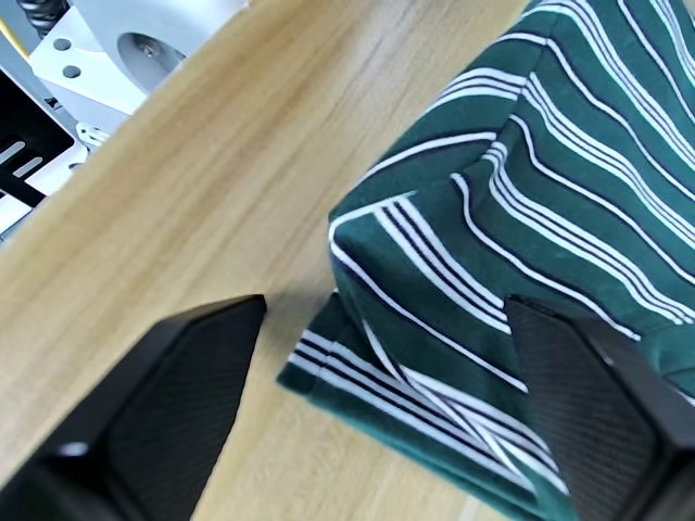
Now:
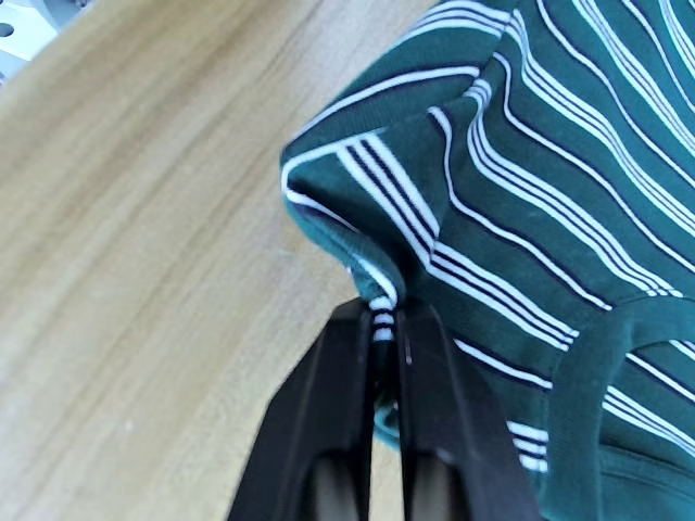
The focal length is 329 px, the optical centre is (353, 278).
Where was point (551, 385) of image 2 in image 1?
hidden
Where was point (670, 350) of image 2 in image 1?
out of view
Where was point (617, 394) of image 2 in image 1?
hidden
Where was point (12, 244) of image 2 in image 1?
[125, 271]
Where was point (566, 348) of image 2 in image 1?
hidden
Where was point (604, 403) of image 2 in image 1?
hidden
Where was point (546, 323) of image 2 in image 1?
hidden
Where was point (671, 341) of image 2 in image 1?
out of view
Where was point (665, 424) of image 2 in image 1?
out of view
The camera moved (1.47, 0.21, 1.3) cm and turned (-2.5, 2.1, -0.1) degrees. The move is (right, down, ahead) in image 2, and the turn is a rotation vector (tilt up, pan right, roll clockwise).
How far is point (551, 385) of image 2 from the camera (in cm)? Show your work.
Match in image 1: hidden, so can't triangulate
Depth ≈ 11.2 cm
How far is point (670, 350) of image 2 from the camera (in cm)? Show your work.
Match in image 1: out of view, so can't triangulate
Depth ≈ 13.0 cm
